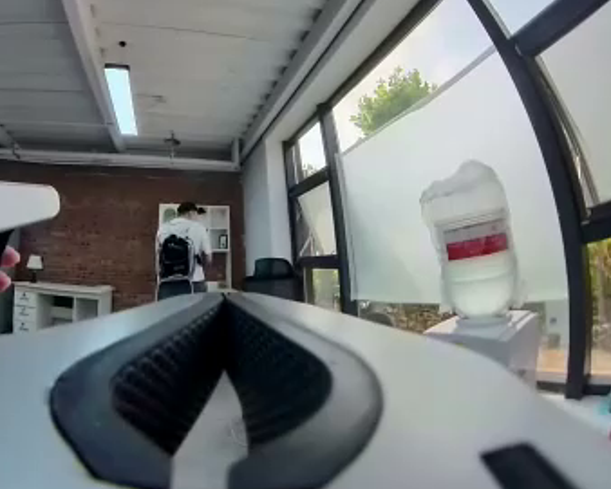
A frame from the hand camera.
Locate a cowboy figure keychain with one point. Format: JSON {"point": null}
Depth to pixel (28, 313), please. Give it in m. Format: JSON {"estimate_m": 2.16}
